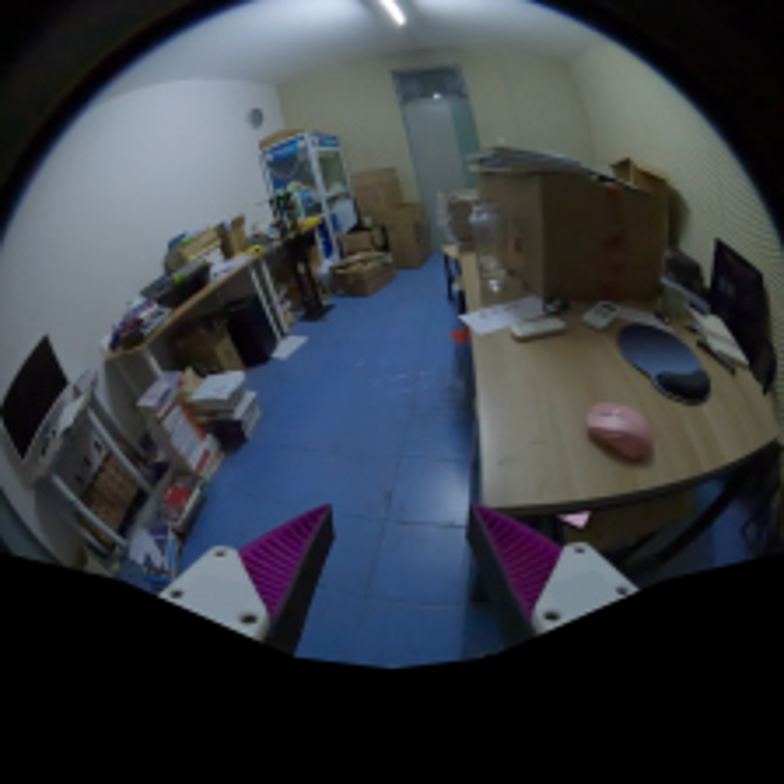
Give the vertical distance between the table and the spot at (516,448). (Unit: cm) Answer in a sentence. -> Relative to the table, the height of the spot at (516,448) is 0.0 cm.
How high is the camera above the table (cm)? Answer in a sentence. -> The camera is 30.7 cm above the table.
